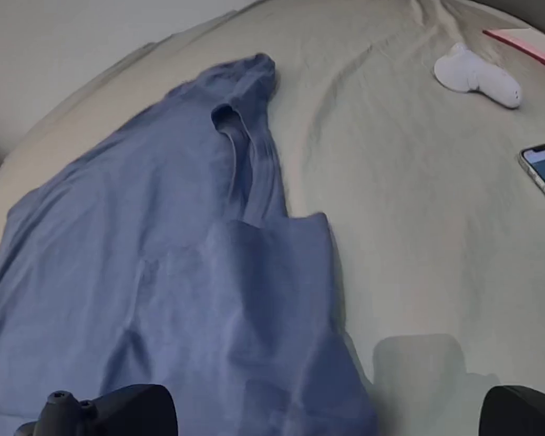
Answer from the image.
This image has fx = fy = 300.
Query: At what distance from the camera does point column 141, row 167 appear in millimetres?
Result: 399
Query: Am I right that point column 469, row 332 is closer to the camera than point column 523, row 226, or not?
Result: Yes.
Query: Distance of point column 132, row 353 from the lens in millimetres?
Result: 209
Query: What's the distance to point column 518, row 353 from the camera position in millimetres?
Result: 122
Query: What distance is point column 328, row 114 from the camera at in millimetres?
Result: 332
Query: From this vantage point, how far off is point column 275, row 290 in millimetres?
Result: 189
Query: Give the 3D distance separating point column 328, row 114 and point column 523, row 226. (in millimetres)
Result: 238
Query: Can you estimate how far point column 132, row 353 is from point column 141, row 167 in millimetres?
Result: 268
